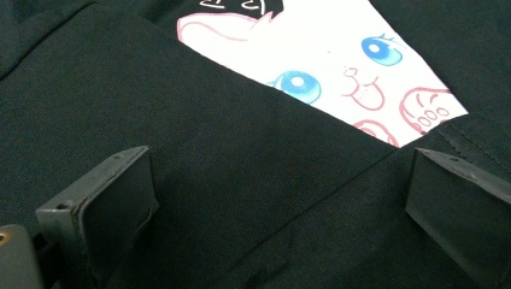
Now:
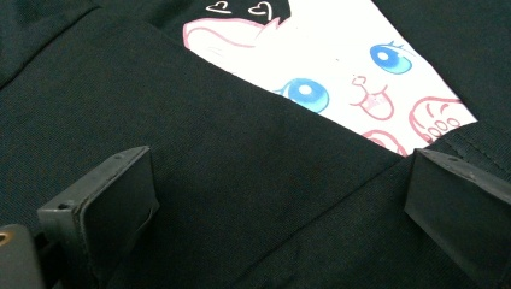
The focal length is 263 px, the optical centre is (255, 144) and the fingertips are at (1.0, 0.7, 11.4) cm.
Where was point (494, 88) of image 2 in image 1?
[482, 78]
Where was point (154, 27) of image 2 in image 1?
[149, 21]
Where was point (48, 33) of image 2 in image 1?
[44, 28]
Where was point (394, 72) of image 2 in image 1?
[385, 64]
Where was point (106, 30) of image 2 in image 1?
[102, 25]
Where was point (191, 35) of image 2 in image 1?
[184, 29]
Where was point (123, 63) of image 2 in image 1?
[119, 57]
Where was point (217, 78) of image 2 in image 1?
[211, 71]
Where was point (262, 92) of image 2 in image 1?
[255, 84]
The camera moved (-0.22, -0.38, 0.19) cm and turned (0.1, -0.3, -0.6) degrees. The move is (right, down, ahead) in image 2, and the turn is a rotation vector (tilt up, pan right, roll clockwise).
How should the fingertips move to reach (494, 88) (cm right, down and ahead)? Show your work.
Match in image 1: (482, 78)
Lens distortion: small
Corrected for the turn = (482, 78) rotated by (-0.1, 0.3, 0.6) degrees = (485, 81)
Disparity in x = 485 - 494 = -9 px, too small to triangulate
Depth by eye: about 12.1 cm
Right of the camera = (x - centre x) * depth / focal length = (494 - 255) * 12.1 / 263 = 11.0 cm
Down from the camera = (y - centre y) * depth / focal length = (88 - 144) * 12.1 / 263 = -2.6 cm
Offset = (right, down, depth) - fingertips = (11.0, -2.6, 12.1) - (1.0, 0.7, 11.4) = (10.0, -3.3, 0.7) cm
Would closing now pinch that exact spot? no
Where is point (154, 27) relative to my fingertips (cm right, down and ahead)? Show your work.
Match in image 1: (149, 21)
Lens distortion: small
Corrected for the turn = (149, 21) rotated by (-0.1, 0.3, 0.6) degrees = (152, 21)
Disparity in y = 21 - 27 = -6 px, too small to triangulate
Depth by eye: about 13.2 cm
Right of the camera = (x - centre x) * depth / focal length = (154 - 255) * 13.2 / 263 = -5.1 cm
Down from the camera = (y - centre y) * depth / focal length = (27 - 144) * 13.2 / 263 = -5.9 cm
Offset = (right, down, depth) - fingertips = (-5.1, -5.9, 13.2) - (1.0, 0.7, 11.4) = (-6.1, -6.6, 1.8) cm
Would closing now pinch that exact spot? no
